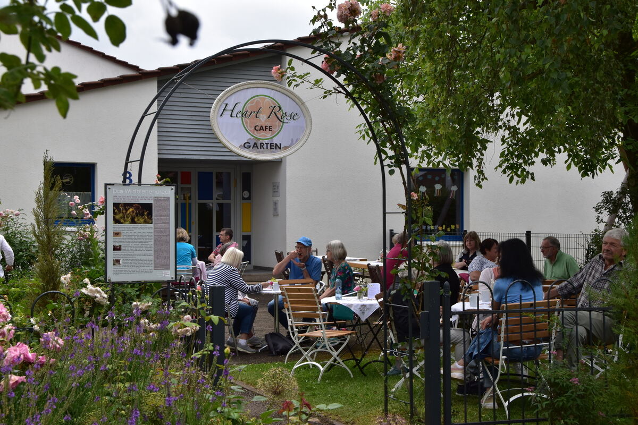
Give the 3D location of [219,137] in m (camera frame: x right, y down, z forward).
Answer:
(-1.47, -1.11, 10.36)

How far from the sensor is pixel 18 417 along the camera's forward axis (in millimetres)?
3076

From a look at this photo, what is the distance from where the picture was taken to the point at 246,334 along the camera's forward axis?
8914 mm

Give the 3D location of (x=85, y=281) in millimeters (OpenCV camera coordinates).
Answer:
(-1701, 502, 5109)

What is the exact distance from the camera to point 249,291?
8.62 metres

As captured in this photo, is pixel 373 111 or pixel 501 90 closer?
pixel 373 111

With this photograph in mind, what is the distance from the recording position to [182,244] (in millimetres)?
10383

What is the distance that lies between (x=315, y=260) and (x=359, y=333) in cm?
121

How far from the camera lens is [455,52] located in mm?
8992

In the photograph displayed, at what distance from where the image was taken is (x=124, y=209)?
5.45 meters

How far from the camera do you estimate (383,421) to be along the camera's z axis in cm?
488

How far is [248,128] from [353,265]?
3084 millimetres

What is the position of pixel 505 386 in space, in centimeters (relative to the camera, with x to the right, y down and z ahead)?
(180, 168, 674)

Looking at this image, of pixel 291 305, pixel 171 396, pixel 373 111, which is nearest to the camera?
pixel 171 396

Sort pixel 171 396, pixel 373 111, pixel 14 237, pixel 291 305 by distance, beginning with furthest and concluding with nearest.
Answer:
pixel 14 237
pixel 291 305
pixel 373 111
pixel 171 396

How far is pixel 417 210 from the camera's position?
18.0 feet

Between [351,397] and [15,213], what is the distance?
7.64 m

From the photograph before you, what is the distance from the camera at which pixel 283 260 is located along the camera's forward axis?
385 inches

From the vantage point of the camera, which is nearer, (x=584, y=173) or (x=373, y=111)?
(x=373, y=111)

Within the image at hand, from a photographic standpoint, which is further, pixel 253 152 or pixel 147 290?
pixel 253 152

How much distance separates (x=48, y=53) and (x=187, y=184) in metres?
15.6

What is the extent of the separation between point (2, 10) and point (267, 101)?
11568mm

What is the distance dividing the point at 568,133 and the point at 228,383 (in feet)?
22.1
